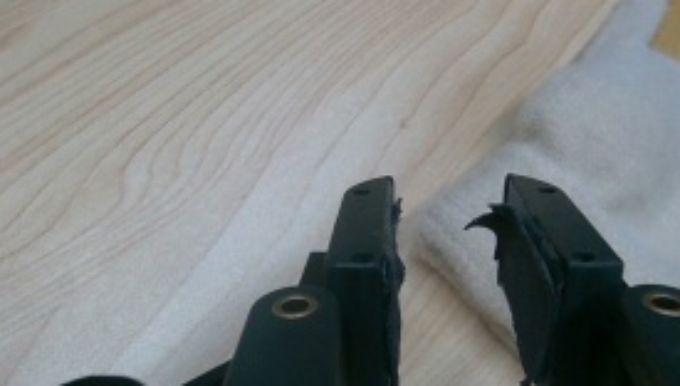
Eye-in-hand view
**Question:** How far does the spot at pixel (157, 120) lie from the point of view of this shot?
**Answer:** Approx. 19.0 cm.

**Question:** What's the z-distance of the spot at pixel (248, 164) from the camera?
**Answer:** Approx. 18.3 cm.

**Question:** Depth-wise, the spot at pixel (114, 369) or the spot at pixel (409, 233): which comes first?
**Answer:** The spot at pixel (114, 369).

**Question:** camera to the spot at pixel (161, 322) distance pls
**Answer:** Approx. 15.3 cm.

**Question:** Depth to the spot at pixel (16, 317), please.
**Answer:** Approx. 15.3 cm.

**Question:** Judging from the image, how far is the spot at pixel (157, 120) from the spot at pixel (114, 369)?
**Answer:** Approx. 8.3 cm.

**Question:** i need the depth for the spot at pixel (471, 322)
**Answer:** Approx. 15.6 cm.

